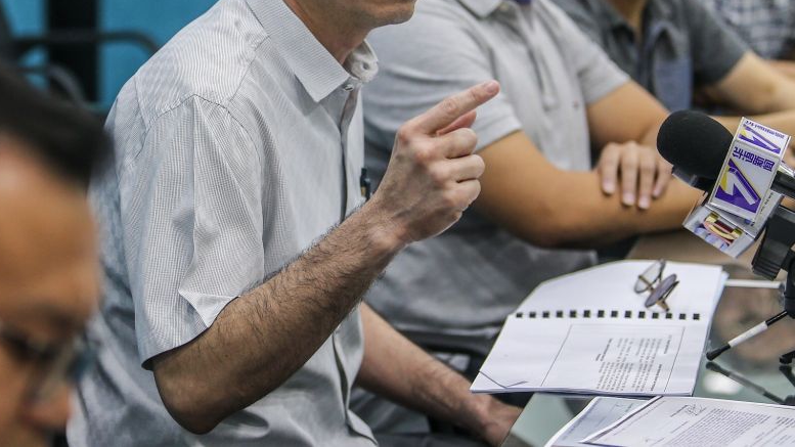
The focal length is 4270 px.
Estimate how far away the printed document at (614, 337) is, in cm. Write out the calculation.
Edge pixels: (472, 388), (726, 277)
True size: about 23.1 cm
Apparent size = sqrt((726 - 472)^2 + (388 - 277)^2) = 277 px
Depth = focal length * true size / apparent size = 4270 * 23.1 / 277 = 356.1 cm
